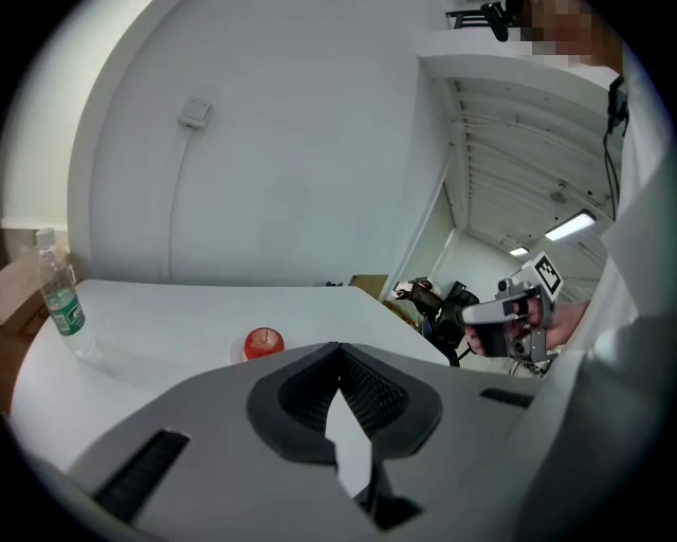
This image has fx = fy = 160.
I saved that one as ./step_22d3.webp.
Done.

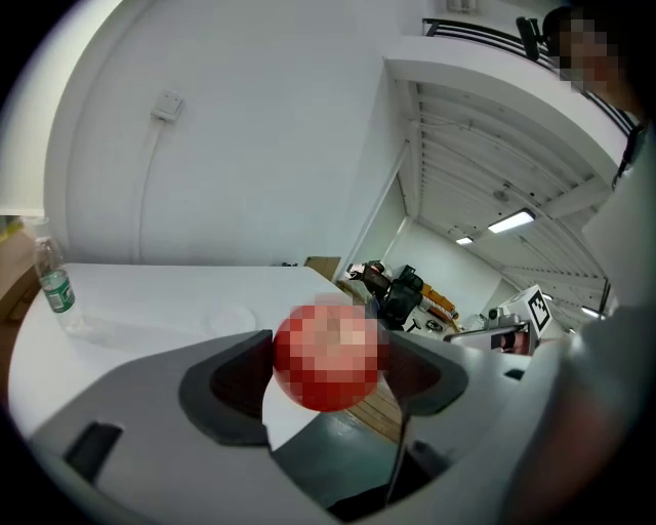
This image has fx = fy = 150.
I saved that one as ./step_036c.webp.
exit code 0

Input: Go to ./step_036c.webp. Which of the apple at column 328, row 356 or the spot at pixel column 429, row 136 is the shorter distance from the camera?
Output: The apple at column 328, row 356
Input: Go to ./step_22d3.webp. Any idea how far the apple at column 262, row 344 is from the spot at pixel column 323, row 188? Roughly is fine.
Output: ~627 millimeters
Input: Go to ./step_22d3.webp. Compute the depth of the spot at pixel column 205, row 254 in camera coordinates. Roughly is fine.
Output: ~451 millimeters
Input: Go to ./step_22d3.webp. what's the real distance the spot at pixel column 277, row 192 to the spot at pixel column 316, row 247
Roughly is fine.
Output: ~325 millimeters
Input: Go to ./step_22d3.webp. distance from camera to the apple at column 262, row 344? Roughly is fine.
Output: ~262 millimeters
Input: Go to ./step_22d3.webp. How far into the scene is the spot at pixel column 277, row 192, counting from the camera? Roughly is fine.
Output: ~527 millimeters
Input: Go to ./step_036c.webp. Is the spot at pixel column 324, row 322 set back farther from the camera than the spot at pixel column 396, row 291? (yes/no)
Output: No
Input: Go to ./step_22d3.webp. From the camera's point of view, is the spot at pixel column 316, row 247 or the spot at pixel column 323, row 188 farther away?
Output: The spot at pixel column 316, row 247
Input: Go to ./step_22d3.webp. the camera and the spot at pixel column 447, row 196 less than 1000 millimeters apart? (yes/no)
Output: No
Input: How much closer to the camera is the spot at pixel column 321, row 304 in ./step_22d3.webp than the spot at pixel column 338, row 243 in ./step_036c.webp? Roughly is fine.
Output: 962 millimeters
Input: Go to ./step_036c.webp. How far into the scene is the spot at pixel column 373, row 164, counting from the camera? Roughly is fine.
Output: ~1259 millimeters
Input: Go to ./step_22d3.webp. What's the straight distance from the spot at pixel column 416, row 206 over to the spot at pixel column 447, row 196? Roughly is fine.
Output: ~2035 millimeters
